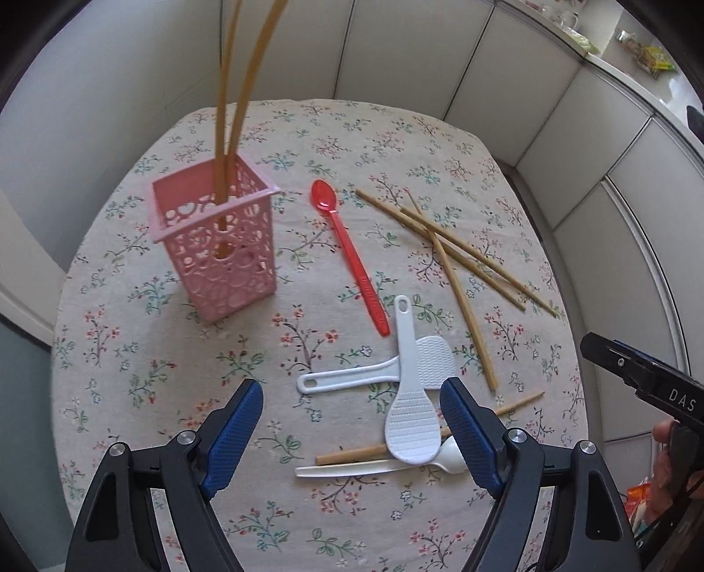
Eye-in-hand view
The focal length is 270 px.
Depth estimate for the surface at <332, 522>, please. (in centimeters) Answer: 15.8 cm
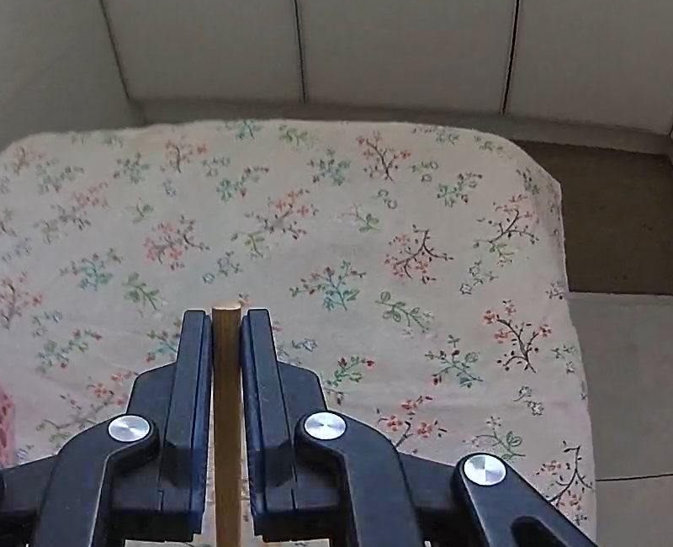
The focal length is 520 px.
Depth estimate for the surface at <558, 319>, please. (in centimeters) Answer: 37.3 cm
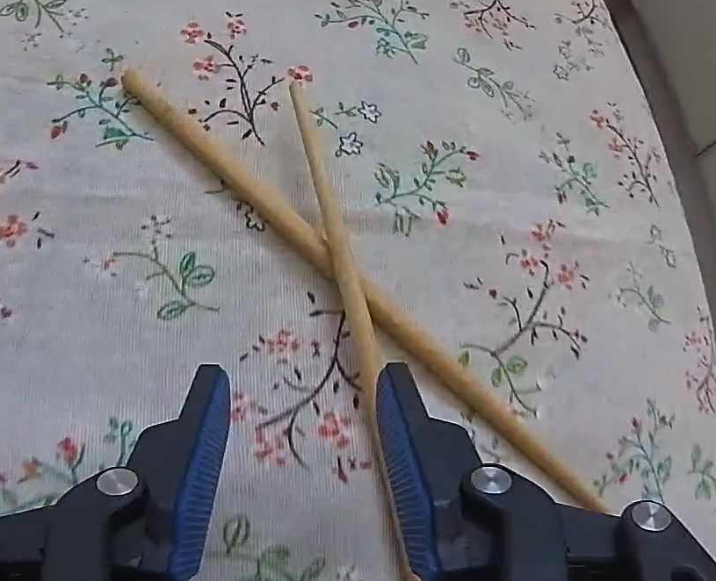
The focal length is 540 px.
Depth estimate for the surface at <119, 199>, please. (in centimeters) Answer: 15.5 cm
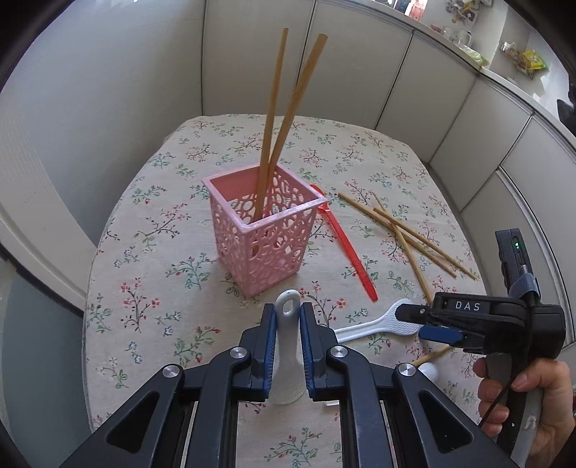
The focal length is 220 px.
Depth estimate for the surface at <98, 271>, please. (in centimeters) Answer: 18.7 cm
